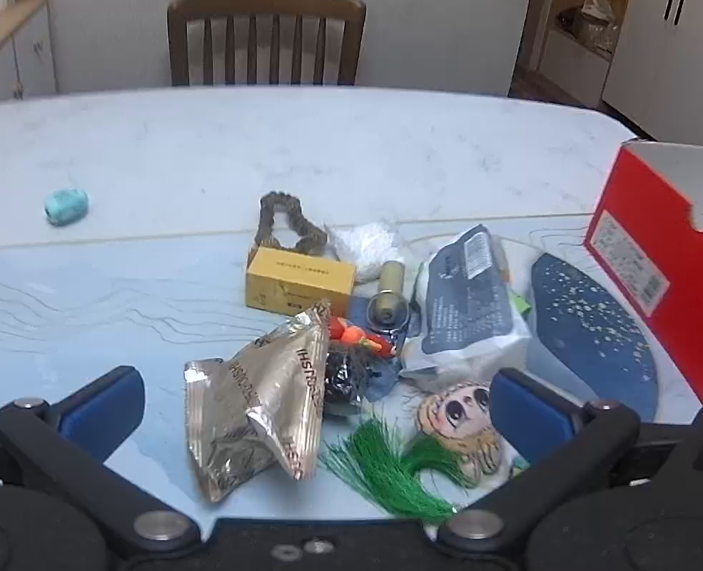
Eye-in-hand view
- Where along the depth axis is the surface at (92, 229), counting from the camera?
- Approximately 15.9 inches
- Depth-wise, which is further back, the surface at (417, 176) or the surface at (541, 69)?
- The surface at (541, 69)
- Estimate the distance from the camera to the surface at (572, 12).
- Approximately 103.4 inches
